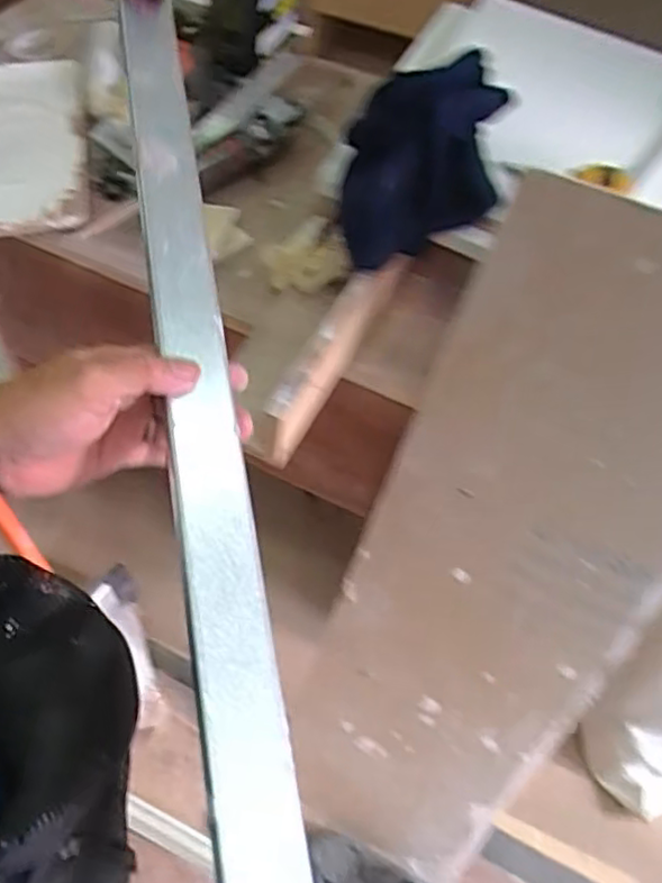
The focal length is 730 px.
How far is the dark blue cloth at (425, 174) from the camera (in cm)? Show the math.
Endpoints: (478, 50), (355, 270)
Real span: about 27.4 cm
Apparent span = sqrt((478 - 355)^2 + (270 - 50)^2) = 252 px
Depth = focal length * real span / apparent span = 730 * 27.4 / 252 = 79.4 cm
